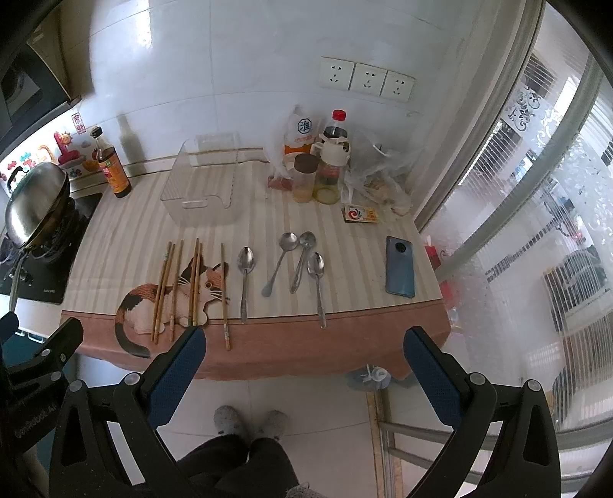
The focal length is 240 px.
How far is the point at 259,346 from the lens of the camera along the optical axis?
40.1cm

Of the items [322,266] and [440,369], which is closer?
[440,369]

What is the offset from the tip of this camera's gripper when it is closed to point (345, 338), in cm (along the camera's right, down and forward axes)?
(7.1, 10.8, 29.7)

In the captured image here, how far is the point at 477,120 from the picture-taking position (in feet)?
1.27

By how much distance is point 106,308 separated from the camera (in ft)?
1.24

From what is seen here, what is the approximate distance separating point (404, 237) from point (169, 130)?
69.8 cm

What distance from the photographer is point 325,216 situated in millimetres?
566

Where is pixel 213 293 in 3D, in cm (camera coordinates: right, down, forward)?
(-18.2, 6.2, 43.6)

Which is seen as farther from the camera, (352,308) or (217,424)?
(217,424)

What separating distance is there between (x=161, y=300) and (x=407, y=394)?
95.2cm

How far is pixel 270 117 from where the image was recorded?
534 mm

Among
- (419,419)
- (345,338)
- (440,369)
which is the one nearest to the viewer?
(440,369)

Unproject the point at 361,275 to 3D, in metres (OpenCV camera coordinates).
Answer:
(0.117, 0.029, 0.498)

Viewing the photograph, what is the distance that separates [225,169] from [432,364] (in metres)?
0.67

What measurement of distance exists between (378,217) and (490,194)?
309mm

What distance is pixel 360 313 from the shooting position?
454mm

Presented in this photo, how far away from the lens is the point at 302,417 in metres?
0.95

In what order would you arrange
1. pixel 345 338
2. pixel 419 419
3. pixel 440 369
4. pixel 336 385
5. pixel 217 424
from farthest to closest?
pixel 336 385, pixel 217 424, pixel 419 419, pixel 345 338, pixel 440 369

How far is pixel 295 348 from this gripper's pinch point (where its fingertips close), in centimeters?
30.3

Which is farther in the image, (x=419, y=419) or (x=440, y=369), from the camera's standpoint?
(x=419, y=419)

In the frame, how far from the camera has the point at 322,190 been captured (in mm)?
568

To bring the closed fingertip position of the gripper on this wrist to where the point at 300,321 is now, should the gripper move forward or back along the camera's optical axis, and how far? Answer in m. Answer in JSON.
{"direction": "forward", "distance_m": 0.304}

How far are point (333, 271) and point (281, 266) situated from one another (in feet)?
0.36

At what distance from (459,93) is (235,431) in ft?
4.61

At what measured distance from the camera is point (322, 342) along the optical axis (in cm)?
41.8

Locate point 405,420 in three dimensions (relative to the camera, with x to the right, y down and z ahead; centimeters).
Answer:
(43.3, 69.5, 80.0)

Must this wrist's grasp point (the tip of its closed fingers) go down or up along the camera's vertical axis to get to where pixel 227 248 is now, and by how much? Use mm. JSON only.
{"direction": "up", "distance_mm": 66}
